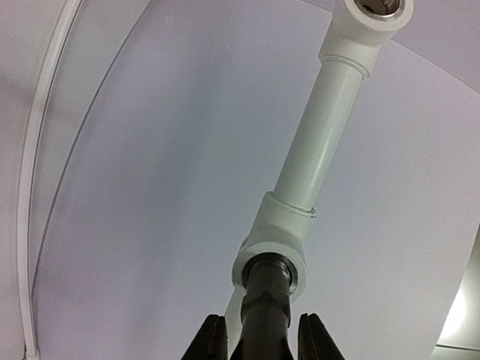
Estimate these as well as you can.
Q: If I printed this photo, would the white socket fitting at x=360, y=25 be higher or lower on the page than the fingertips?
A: higher
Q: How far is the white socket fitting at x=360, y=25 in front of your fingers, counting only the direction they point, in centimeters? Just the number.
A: 8.8
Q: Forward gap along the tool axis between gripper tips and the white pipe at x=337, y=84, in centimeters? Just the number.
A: 10.0
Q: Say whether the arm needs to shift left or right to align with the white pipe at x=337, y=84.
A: right
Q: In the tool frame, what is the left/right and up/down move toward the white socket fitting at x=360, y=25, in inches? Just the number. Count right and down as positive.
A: 1.9, -4.0
